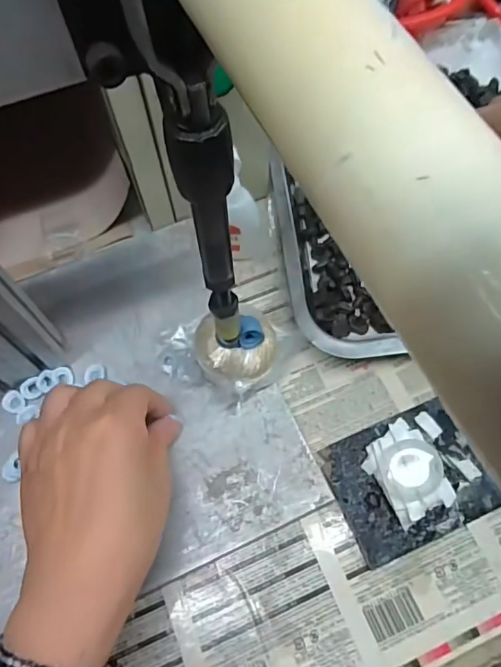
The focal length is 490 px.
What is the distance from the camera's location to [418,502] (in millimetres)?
307

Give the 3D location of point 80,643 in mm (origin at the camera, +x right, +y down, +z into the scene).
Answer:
(-75, 137, 218)

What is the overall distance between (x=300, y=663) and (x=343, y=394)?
168mm

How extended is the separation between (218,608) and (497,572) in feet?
0.565

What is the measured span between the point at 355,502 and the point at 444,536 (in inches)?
2.29

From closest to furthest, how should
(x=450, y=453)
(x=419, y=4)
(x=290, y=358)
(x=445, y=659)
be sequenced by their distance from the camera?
(x=445, y=659)
(x=450, y=453)
(x=290, y=358)
(x=419, y=4)

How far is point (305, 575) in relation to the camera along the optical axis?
12.12 inches

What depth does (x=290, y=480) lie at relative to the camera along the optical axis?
1.047ft

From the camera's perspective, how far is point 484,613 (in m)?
0.293

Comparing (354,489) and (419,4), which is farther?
(419,4)

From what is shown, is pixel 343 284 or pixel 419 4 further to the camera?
pixel 419 4

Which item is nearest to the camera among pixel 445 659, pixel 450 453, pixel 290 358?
pixel 445 659

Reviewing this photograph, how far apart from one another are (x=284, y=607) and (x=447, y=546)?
0.356 feet

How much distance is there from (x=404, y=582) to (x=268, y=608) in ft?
0.279

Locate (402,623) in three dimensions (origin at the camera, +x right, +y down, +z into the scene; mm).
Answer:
(90, 173, 293)

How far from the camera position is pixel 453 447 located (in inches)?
12.91

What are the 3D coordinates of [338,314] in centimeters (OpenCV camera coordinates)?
(6.7, -1.4, 37.3)

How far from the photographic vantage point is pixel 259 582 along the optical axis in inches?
12.04

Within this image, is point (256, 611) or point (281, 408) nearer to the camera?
point (256, 611)

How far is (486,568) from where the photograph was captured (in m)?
0.304

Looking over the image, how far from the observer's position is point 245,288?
0.399 m

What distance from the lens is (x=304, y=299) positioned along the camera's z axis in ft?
1.199

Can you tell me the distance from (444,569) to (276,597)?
0.346 feet
